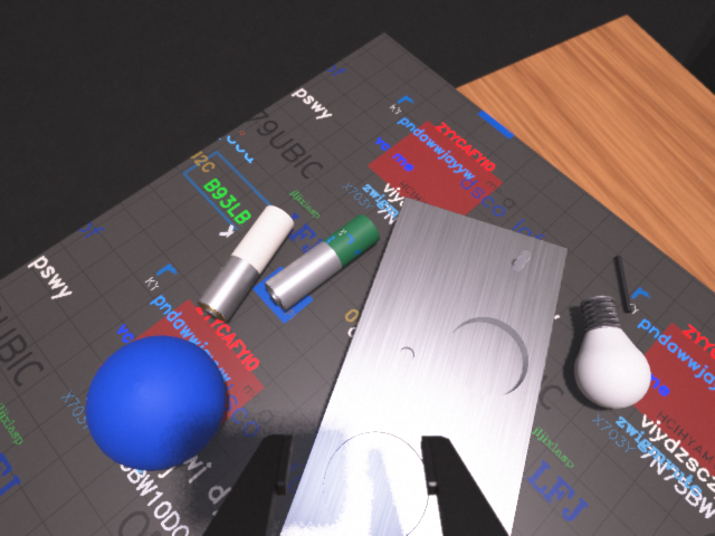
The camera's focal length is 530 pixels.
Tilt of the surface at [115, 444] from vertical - 38 degrees
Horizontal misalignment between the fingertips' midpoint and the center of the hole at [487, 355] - 3 in
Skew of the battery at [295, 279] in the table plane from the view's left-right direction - 41 degrees
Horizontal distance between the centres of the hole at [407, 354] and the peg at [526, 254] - 3 in
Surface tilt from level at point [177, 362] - 37 degrees
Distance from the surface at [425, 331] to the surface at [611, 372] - 3 in
